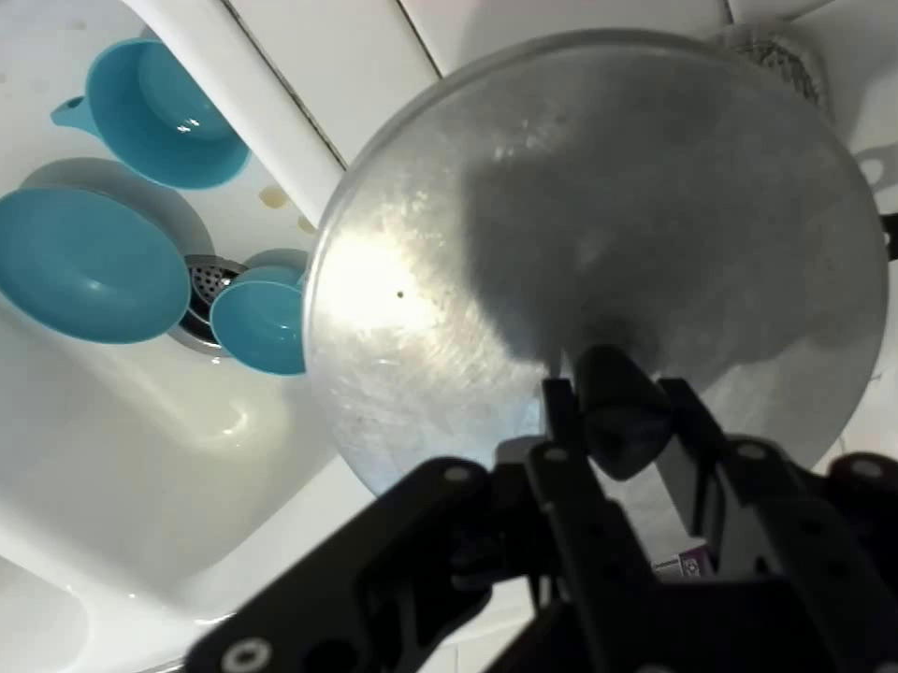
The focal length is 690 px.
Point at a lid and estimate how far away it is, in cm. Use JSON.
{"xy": [593, 253], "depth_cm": 16.3}
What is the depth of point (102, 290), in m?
0.544
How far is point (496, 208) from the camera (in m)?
0.157
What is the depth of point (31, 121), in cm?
46.7
